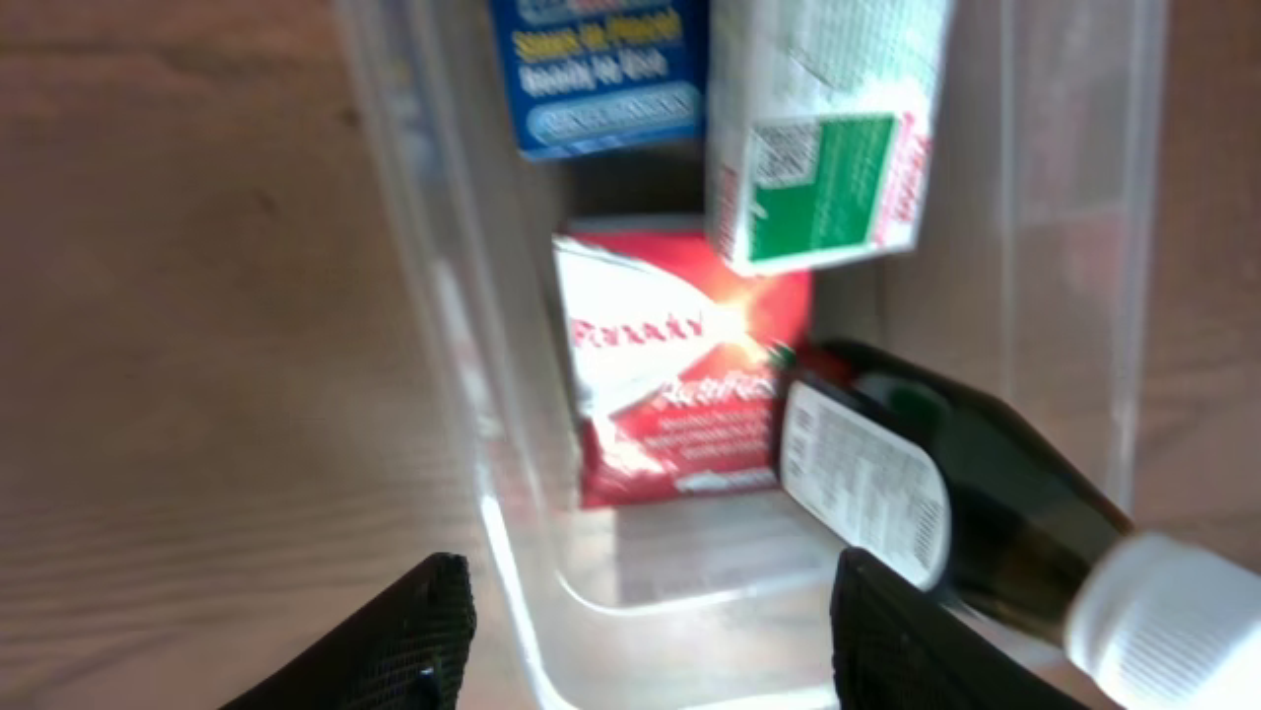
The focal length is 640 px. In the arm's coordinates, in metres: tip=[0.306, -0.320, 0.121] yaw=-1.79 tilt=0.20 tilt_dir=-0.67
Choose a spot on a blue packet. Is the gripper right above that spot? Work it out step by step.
Blue packet: at (605, 58)
Spot straight below the gripper: (605, 384)
Offset right in the picture ≈ 0.001 m
Offset up in the picture ≈ 0.087 m
Picture right, in the arm's axes = (cos(yaw), sin(yaw)) = (cos(-1.79), sin(-1.79)) = (-0.217, -0.976)
Picture up, in the arm's axes = (-sin(yaw), cos(yaw)) = (0.976, -0.217)
Move = offset right · picture right + offset up · picture up = 0.001 · (-0.217, -0.976) + 0.087 · (0.976, -0.217) = (0.085, -0.020) m
New position = tip + move = (0.306, -0.320) + (0.085, -0.020) = (0.391, -0.340) m
Length of the move = √(0.085² + (-0.020)²) = 0.087 m
Lined up (within 0.02 m)? 0.087 ≥ 0.02, so no
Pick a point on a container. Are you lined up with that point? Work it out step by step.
Container: at (666, 634)
Spot straight below the gripper: (605, 384)
Offset right in the picture ≈ 0.026 m
Offset up in the picture ≈ -0.119 m
Picture right, in the arm's axes = (cos(yaw), sin(yaw)) = (cos(-1.79), sin(-1.79)) = (-0.217, -0.976)
Picture up, in the arm's axes = (-sin(yaw), cos(yaw)) = (0.976, -0.217)
Move = offset right · picture right + offset up · picture up = 0.026 · (-0.217, -0.976) + (-0.119) · (0.976, -0.217) = (-0.122, 0.000) m
New position = tip + move = (0.306, -0.320) + (-0.122, 0.000) = (0.184, -0.320) m
Length of the move = √((-0.122)² + 0.000²) = 0.122 m
Lined up (within 0.02 m)? 0.122 ≥ 0.02, so no
